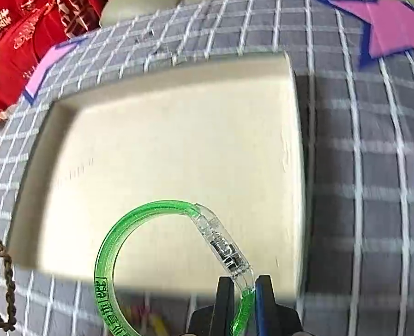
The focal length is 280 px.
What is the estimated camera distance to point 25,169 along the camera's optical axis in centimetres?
28.3

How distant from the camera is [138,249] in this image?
0.227 m

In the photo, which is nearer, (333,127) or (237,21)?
(333,127)

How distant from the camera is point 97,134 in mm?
307

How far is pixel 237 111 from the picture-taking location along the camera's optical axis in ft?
0.863

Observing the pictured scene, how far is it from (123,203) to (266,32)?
25.1 cm

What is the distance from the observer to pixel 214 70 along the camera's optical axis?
27.4cm

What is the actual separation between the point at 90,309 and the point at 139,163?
5.60 inches

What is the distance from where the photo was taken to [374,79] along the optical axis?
0.792 feet

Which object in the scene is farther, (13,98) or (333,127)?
(13,98)

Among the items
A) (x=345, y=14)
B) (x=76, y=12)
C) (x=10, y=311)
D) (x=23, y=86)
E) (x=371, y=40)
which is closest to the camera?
(x=10, y=311)

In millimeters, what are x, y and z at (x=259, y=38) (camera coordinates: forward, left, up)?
(310, -58, 157)

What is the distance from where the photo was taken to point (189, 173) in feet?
0.803

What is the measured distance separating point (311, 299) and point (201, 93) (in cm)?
21.9

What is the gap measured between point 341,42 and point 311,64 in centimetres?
5.5

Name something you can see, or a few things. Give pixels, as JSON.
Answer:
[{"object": "rope bracelet", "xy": [6, 292]}, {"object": "green translucent bangle", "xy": [107, 268]}]

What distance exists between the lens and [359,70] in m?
0.251

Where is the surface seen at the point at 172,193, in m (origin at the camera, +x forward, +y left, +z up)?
(0.240, 0.029, -0.022)
